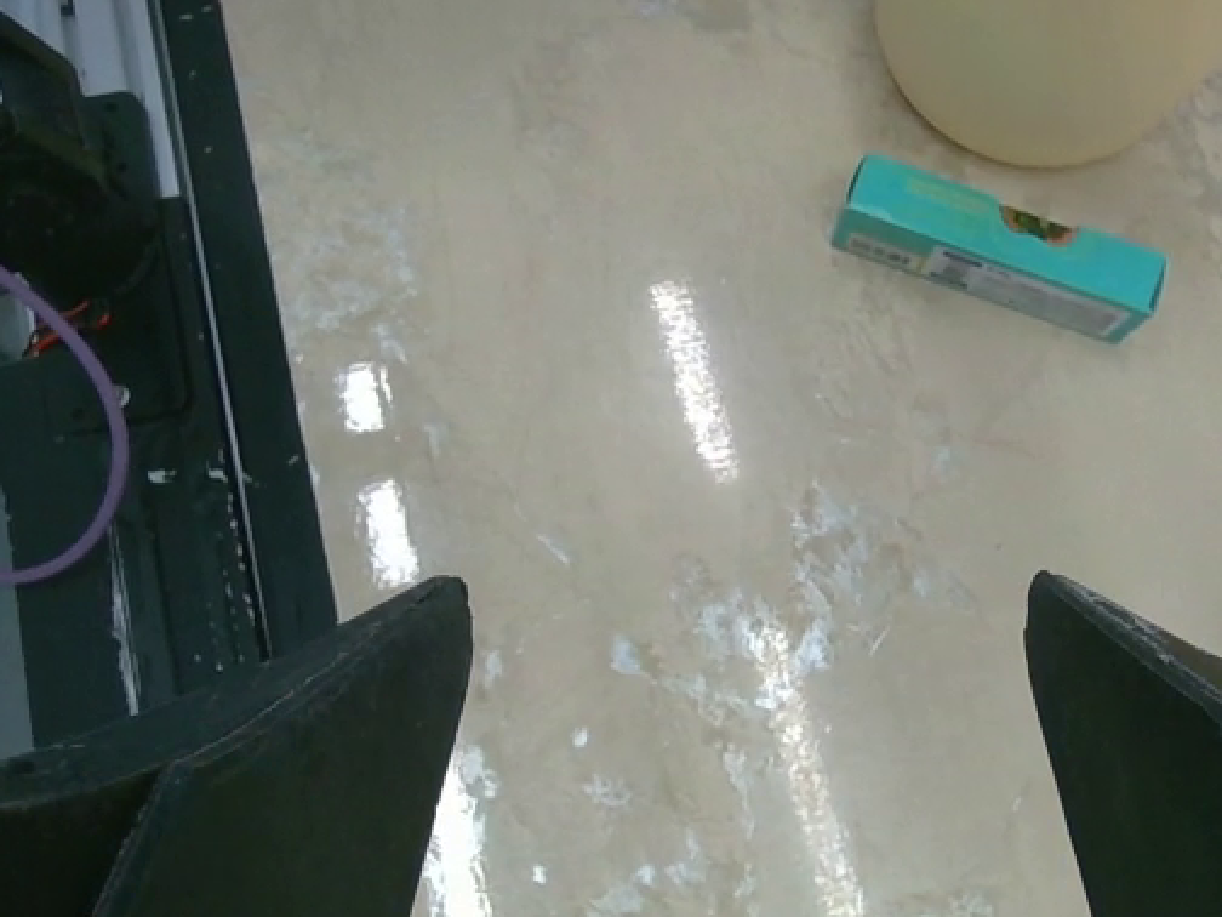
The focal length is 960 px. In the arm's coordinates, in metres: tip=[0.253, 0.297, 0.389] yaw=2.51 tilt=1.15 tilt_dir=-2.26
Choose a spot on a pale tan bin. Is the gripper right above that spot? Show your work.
Pale tan bin: at (1053, 15)
Where the gripper would land: (671, 702)
Gap right in the picture ≈ 0.174 m
Gap up in the picture ≈ 0.321 m
Picture right, in the arm's axes = (cos(yaw), sin(yaw)) = (cos(2.51), sin(2.51)) = (-0.807, 0.590)
Picture up, in the arm's axes = (-sin(yaw), cos(yaw)) = (-0.590, -0.807)
Move = gap right × picture right + gap up × picture up = 0.174 × (-0.807, 0.590) + 0.321 × (-0.590, -0.807) = (-0.330, -0.156) m
Target = tip + move = (0.253, 0.297) + (-0.330, -0.156) = (-0.077, 0.141) m
Length of the move = √((-0.330)² + (-0.156)²) = 0.365 m
Lined up (within 0.02 m)? 0.365 ≥ 0.02, so no
